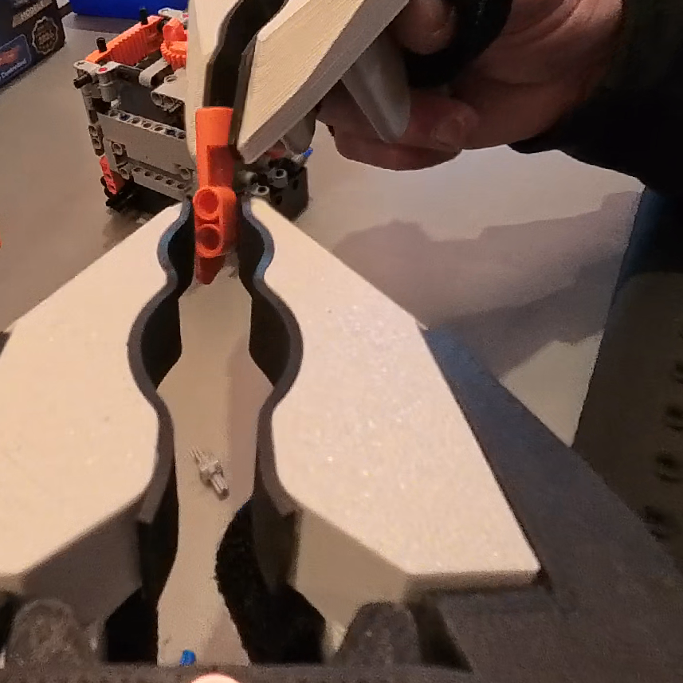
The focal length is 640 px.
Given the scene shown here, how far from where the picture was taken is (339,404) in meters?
0.085

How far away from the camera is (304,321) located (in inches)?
3.83

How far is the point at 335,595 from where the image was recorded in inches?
2.89

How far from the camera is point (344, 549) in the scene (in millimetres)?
70

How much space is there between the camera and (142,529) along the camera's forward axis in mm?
69

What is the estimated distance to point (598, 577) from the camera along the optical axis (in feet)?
0.235

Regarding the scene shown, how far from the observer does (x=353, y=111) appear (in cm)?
22.3

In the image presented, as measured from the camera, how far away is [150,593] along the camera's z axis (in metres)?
0.228
